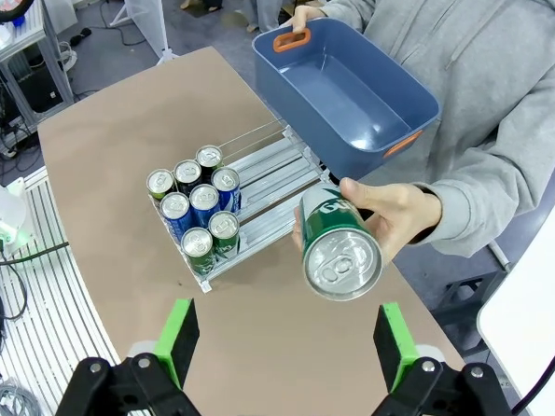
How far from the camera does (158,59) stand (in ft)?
6.885

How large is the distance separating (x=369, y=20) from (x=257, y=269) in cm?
56.5

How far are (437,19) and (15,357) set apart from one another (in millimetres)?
1209

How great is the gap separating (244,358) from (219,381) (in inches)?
2.60

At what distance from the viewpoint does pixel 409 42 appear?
1.742ft

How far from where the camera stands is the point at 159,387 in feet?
0.273

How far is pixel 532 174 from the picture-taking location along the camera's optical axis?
0.421 meters

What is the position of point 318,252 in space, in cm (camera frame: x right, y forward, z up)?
(2.8, 22.4, -3.0)

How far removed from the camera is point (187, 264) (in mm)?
662

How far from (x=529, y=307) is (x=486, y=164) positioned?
56.1cm

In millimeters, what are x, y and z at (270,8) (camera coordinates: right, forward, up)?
(-48, 2037, 1373)

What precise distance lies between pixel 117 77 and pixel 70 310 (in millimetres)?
1817

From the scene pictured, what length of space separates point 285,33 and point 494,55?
353 millimetres

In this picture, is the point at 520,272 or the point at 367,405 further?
the point at 520,272

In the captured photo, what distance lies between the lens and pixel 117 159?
0.755 meters

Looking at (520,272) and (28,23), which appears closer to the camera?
(520,272)

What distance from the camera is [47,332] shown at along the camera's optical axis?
0.670 metres

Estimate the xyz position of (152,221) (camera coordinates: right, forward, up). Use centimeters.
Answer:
(-27.2, 69.6, -2.9)

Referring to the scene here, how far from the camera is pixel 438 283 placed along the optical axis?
5.493 ft

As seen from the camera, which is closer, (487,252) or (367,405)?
(367,405)

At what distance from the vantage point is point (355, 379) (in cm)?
59.3

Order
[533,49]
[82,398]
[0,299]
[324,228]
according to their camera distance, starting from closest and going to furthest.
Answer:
1. [82,398]
2. [324,228]
3. [533,49]
4. [0,299]

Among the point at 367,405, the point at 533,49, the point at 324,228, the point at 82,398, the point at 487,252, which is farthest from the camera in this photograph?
the point at 487,252
